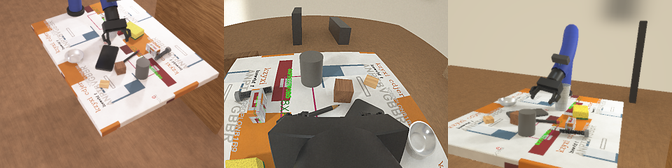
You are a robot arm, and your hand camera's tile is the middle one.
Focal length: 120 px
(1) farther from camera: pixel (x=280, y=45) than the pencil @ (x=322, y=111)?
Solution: yes
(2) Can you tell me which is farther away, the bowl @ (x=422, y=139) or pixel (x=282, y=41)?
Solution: pixel (x=282, y=41)
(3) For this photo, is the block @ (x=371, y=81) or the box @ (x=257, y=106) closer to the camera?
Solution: the box
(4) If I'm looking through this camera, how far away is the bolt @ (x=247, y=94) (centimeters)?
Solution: 21.6 cm
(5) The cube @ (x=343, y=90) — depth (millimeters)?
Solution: 239 mm
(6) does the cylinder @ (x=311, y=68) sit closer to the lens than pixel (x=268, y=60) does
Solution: yes
